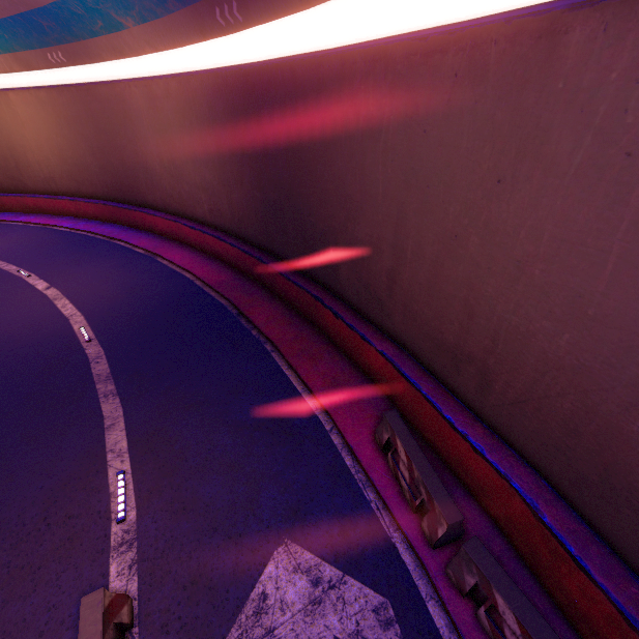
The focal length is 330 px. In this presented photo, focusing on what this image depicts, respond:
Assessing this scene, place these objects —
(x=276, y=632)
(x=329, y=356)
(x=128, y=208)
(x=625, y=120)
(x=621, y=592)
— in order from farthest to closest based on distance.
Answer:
(x=128, y=208) > (x=329, y=356) > (x=276, y=632) > (x=621, y=592) > (x=625, y=120)

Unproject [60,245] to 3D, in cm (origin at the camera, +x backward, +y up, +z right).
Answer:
(-1969, 436, -1536)

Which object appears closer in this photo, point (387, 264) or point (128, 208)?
point (387, 264)

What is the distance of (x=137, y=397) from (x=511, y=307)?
31.6 feet

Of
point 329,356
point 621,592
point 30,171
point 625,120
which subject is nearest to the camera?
point 625,120

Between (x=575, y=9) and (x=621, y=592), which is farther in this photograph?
(x=621, y=592)

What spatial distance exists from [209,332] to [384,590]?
9.10m

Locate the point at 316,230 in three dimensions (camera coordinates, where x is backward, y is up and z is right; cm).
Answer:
(-1059, 284, -10)

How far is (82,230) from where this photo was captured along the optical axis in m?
21.6

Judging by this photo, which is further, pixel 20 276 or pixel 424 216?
pixel 20 276

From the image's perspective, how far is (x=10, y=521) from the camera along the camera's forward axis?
269 inches

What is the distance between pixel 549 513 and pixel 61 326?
1563 cm

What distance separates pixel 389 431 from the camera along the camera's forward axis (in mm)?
7322

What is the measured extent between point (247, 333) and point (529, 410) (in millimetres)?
8798

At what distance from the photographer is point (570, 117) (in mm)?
3941

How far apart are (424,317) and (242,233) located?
1032 centimetres

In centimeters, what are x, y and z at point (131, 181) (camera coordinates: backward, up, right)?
(-2006, 832, -1139)

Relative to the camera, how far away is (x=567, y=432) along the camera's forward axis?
508cm

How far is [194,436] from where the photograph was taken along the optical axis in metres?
8.35

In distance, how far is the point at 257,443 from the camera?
319 inches

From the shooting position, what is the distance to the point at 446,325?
690 cm

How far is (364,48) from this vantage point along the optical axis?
21.3ft

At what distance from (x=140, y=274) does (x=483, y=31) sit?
16.0 m
